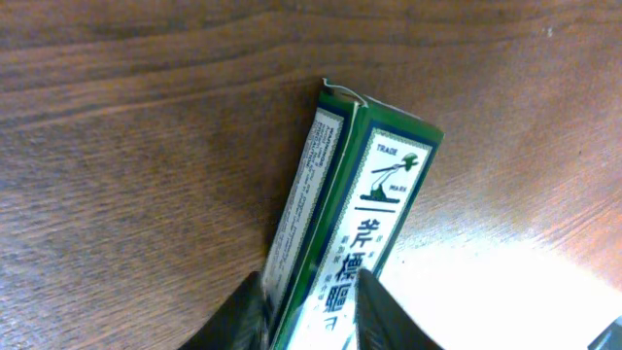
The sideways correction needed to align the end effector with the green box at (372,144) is 1.6 cm to the right.
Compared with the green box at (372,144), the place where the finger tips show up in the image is lower.
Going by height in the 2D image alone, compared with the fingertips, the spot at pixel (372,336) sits lower.
